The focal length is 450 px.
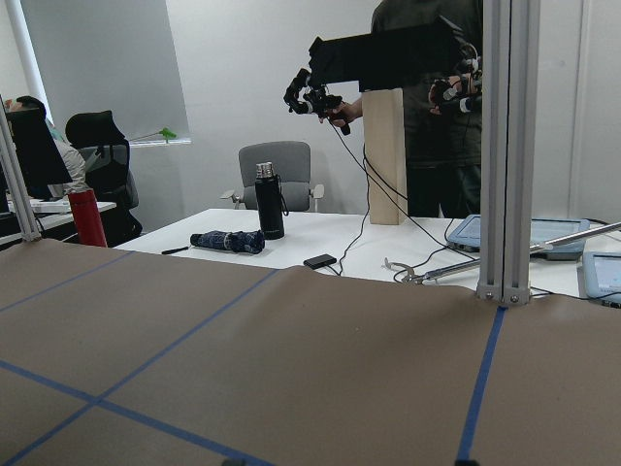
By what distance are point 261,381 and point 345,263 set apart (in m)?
0.621

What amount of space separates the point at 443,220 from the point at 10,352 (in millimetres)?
1120

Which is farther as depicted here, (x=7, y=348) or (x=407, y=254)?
(x=407, y=254)

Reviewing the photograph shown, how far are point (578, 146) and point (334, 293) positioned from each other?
1.965 metres

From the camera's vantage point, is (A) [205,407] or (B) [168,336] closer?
(A) [205,407]

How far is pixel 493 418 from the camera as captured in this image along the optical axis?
43.3 cm

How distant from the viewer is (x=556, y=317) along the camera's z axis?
0.588m

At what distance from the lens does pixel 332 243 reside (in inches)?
50.10

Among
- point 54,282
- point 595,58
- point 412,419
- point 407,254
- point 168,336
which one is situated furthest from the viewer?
point 595,58

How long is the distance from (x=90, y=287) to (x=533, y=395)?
0.773 meters

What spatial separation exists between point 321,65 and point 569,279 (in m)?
0.878

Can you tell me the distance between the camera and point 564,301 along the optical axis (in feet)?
2.054

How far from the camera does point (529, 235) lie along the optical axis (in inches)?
23.78

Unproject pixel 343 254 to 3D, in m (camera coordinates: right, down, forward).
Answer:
(0.088, 0.062, 1.176)

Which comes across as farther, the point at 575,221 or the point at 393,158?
the point at 393,158

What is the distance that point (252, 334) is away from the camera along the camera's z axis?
0.632 m

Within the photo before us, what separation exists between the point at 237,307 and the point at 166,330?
0.112 metres

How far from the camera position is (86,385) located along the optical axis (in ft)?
1.821

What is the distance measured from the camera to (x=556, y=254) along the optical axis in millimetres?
994

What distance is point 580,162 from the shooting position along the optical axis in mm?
2171

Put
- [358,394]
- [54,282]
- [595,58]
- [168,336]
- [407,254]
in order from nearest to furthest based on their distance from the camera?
1. [358,394]
2. [168,336]
3. [54,282]
4. [407,254]
5. [595,58]

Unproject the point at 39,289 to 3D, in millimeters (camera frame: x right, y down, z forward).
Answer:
(-537, 116, 884)

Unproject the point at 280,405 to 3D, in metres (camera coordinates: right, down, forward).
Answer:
(-0.032, 0.188, 0.483)
